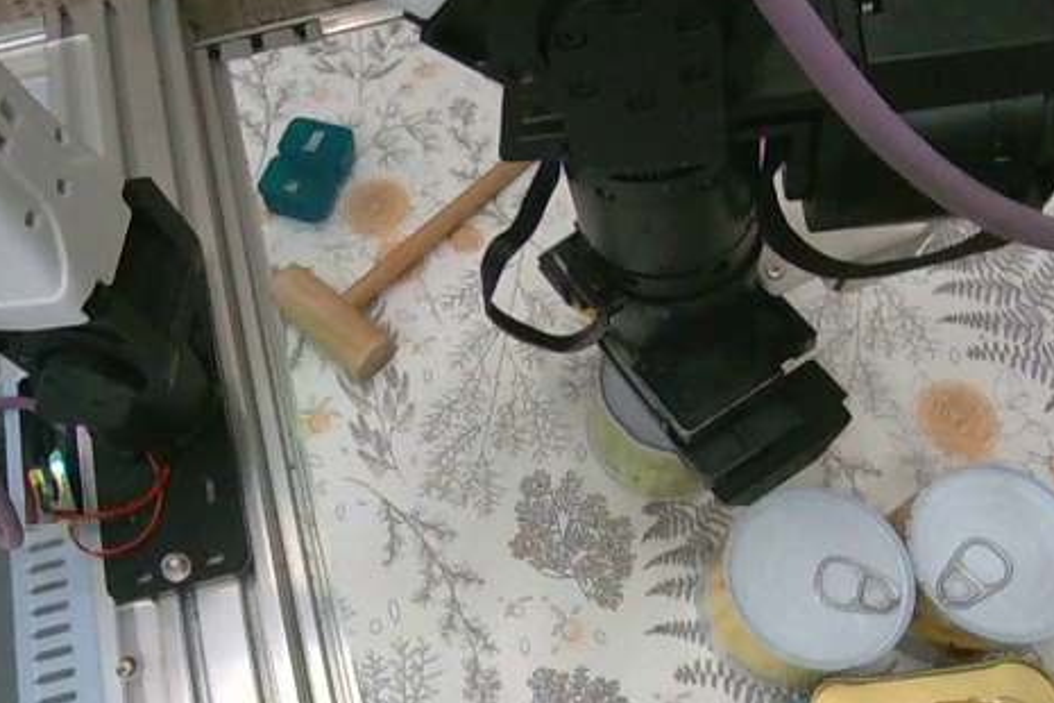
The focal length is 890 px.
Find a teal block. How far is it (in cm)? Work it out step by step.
Position in the image: (304, 178)
Edges: (286, 215), (331, 124)
Span in pixels = √((331 − 286)² + (215 − 124)²) = 102 px
Actual span ≈ 6.0 cm
Depth = focal length × actual span ÷ span in pixels = 890 × 6.0 ÷ 102 = 52.4 cm
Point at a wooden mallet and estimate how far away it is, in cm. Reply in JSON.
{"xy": [381, 280], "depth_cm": 48.0}
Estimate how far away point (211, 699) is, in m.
0.406
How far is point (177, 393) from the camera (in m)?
0.408
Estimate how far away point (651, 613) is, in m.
0.412
